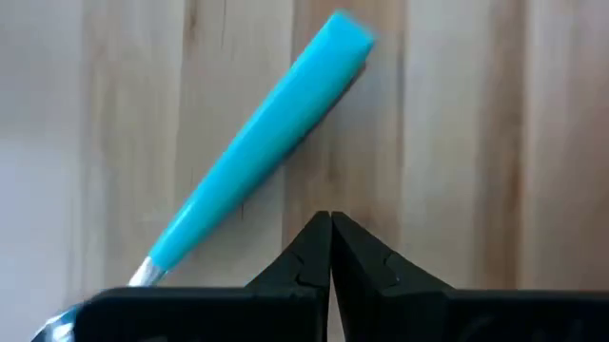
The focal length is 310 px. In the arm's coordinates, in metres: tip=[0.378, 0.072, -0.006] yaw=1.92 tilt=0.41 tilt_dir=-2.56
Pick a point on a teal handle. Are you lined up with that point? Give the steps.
Teal handle: pixel (297, 104)
Where the gripper would land: (335, 225)
Gap right in the picture ≈ -0.012 m
Gap up in the picture ≈ 0.042 m
Picture right, in the arm's axes = (cos(yaw), sin(yaw)) = (cos(1.92), sin(1.92)) = (-0.342, 0.940)
Picture up, in the arm's axes = (-sin(yaw), cos(yaw)) = (-0.940, -0.342)
Move = gap right × picture right + gap up × picture up = -0.012 × (-0.342, 0.940) + 0.042 × (-0.940, -0.342) = (-0.035, -0.026) m
Target = tip + move = (0.378, 0.072) + (-0.035, -0.026) = (0.343, 0.046) m
Length of the move = √((-0.035)² + (-0.026)²) = 0.044 m
Lined up (within 0.02 m)? 0.044 ≥ 0.02, so no
